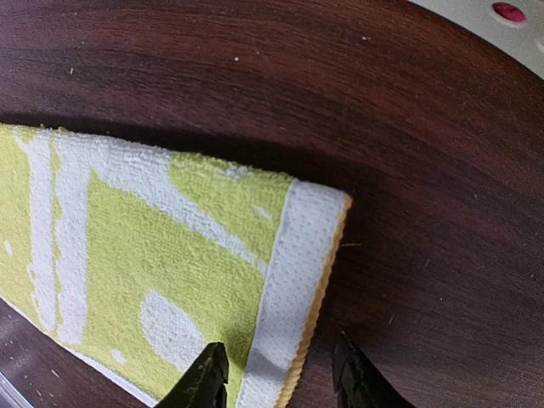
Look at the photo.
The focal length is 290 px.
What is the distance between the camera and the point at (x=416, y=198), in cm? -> 7.7 centimeters
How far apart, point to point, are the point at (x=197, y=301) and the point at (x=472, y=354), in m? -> 0.107 meters
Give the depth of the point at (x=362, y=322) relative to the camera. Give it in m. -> 0.089 meters
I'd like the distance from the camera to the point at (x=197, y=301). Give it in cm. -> 9.2 centimeters
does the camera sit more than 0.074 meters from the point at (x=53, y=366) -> yes
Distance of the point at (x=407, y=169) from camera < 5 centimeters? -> no
